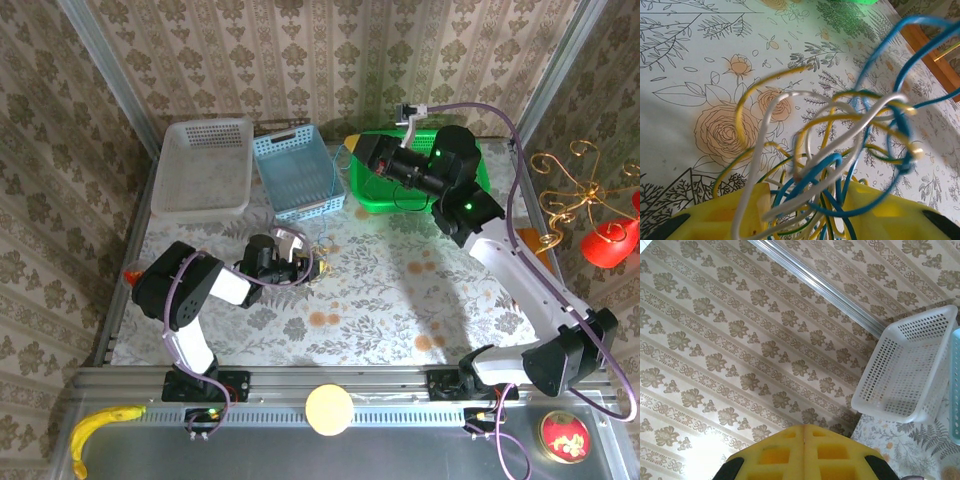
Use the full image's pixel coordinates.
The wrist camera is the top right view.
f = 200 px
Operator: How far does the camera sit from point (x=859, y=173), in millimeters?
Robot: 163 millimeters or so.
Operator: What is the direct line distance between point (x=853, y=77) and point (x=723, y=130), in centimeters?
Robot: Best guess: 16.9 centimeters.
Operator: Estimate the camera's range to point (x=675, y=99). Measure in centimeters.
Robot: The depth is 10.8 centimeters.
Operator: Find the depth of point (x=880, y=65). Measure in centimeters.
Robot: The camera is 29.7 centimeters from point (x=880, y=65).
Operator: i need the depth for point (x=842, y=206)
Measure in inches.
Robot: Close to 3.3 inches.
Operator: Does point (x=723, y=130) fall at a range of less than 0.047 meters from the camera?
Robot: no
